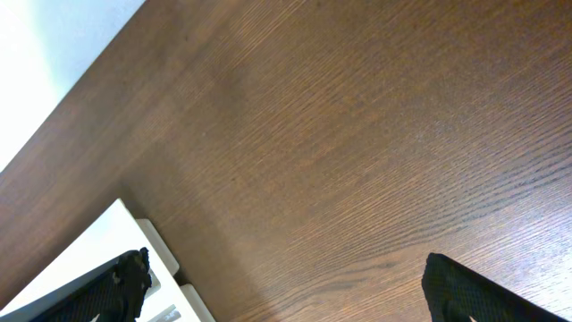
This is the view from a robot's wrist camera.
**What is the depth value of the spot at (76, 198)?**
43.0 cm

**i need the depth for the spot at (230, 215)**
34.9 cm

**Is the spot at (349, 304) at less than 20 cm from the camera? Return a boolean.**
false

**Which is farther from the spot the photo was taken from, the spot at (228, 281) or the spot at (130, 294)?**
the spot at (228, 281)

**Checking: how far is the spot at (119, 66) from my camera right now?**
38.5 cm

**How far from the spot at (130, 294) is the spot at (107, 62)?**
40.2 cm

